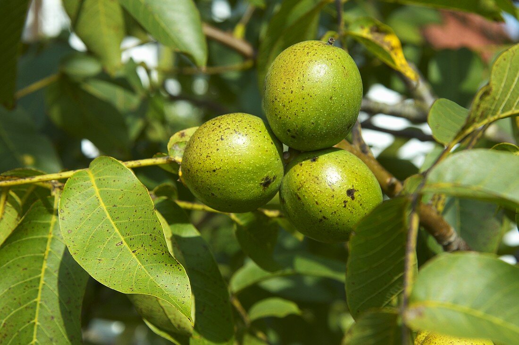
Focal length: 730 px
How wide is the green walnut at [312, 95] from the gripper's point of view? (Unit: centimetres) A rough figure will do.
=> That'd be about 4 cm.
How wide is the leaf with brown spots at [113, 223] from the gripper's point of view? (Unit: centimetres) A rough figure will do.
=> That'd be about 4 cm.
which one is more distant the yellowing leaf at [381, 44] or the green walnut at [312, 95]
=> That's the yellowing leaf.
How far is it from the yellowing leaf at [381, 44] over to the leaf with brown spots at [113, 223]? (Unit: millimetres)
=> Estimated: 186 mm.
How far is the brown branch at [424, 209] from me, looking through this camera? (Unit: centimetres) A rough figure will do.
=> It's 34 cm away.
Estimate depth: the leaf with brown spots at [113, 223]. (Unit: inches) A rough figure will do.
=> About 12 in.
